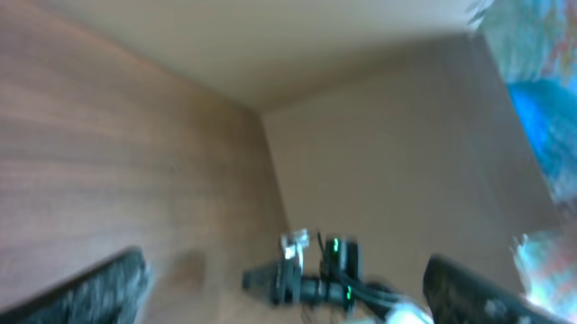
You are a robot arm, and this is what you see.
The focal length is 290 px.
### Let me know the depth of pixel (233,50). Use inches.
26

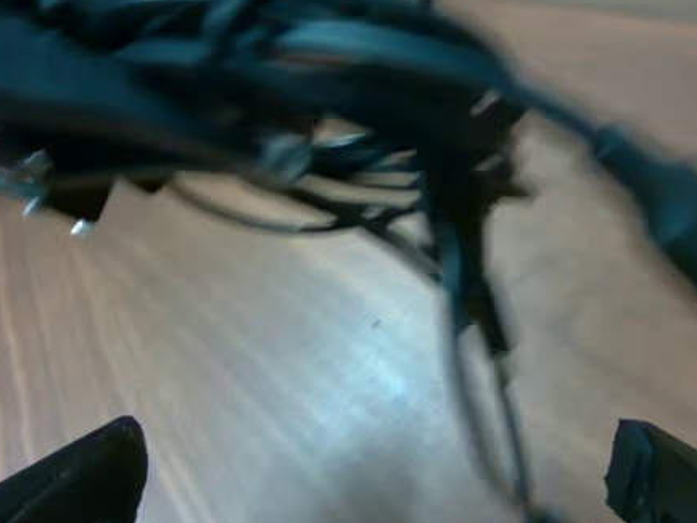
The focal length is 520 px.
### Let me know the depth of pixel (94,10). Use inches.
4

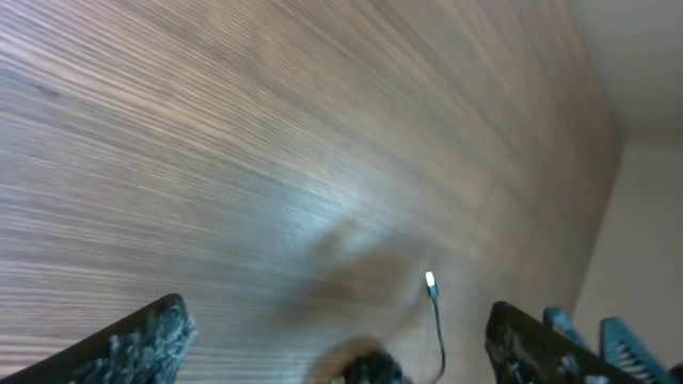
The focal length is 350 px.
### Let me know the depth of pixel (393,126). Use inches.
12

